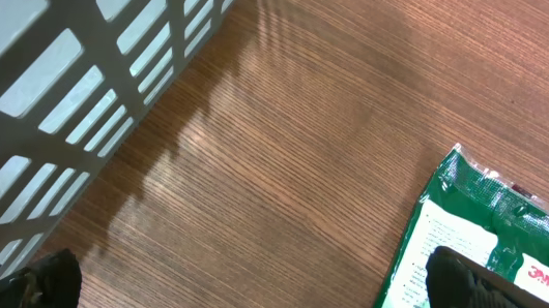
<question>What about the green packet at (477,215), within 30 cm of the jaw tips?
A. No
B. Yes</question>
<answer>B</answer>
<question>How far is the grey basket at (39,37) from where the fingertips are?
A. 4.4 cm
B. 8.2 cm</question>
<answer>B</answer>
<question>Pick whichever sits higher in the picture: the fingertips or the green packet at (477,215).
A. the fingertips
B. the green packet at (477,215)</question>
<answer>B</answer>
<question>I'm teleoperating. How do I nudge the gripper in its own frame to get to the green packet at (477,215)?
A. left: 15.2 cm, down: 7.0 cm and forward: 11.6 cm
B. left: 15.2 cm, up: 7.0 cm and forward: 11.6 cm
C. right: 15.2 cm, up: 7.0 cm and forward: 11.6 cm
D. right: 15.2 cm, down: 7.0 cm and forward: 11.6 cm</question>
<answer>D</answer>
